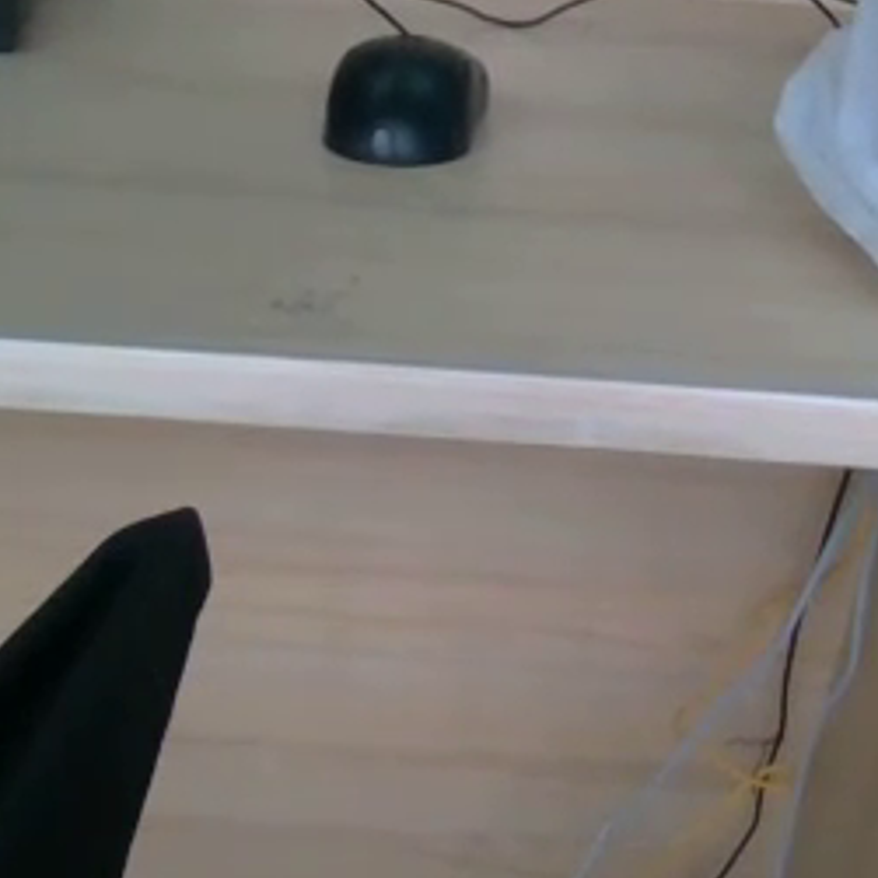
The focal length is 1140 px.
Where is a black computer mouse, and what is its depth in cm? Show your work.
Location: (411, 78)
Edge pixels: (330, 101), (484, 101)
Size in the image = 484 - 330 = 154 px
Real size ≈ 5.2 cm
Distance from the camera = focal length · real size / size in the image = 1140 · 5.2 / 154 = 38.5 cm
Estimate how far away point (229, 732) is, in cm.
97.6
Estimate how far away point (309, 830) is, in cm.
105.0
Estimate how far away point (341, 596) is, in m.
0.882
